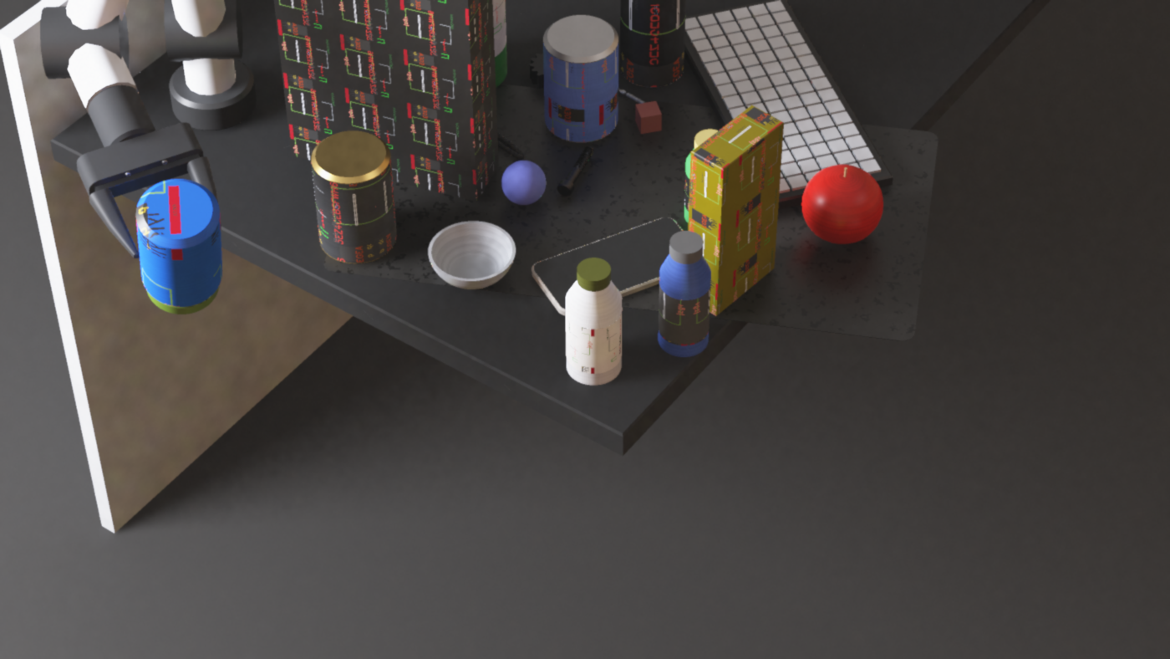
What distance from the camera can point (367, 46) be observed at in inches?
94.14

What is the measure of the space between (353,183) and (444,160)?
14.1cm

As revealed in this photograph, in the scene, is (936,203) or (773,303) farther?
(936,203)

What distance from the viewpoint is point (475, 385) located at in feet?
10.33

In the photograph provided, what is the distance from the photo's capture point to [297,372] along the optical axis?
3165 millimetres

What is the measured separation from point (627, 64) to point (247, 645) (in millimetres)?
802

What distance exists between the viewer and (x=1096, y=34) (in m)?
3.63

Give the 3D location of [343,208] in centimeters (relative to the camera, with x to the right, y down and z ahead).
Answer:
(-22.5, -11.3, 236.6)

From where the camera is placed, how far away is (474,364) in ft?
7.67

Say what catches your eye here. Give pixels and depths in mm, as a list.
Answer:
- jar (180, 245): 2143 mm
- can (354, 196): 2355 mm

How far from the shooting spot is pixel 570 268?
2.40 meters

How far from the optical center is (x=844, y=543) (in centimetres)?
296.6

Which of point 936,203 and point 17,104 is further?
point 936,203

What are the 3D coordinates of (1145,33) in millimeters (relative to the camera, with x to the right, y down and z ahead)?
(802, -423, 3636)

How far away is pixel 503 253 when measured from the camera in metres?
2.41

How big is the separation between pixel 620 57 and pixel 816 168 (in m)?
0.26

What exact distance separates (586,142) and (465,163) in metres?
0.15

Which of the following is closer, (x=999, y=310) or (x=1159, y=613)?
(x=1159, y=613)
